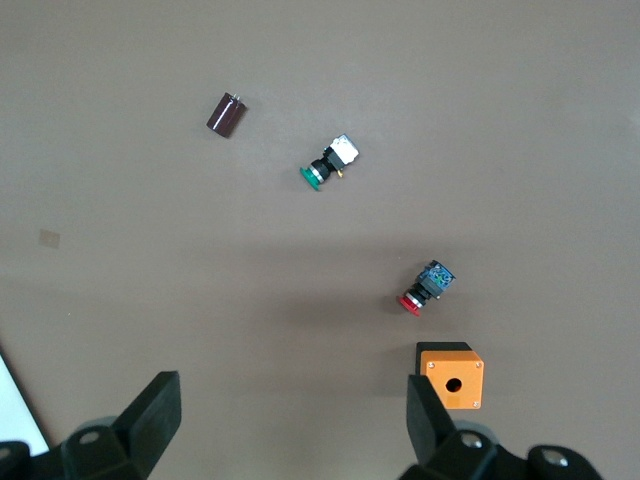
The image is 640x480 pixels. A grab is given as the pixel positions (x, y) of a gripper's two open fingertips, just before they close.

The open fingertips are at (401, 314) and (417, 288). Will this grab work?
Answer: No

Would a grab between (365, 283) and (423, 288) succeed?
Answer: No

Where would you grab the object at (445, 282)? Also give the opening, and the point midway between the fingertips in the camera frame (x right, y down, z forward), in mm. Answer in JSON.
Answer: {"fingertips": [[409, 274], [441, 298]], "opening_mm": 58, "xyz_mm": [148, 65, 556]}

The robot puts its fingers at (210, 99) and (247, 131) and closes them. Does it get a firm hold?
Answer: Yes

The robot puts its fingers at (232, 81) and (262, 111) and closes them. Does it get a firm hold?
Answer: No

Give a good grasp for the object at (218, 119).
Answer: [[212, 105], [243, 127]]

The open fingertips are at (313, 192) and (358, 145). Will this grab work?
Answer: Yes

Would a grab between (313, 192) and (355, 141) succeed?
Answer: Yes

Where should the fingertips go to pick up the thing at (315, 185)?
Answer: [[317, 147], [344, 181]]

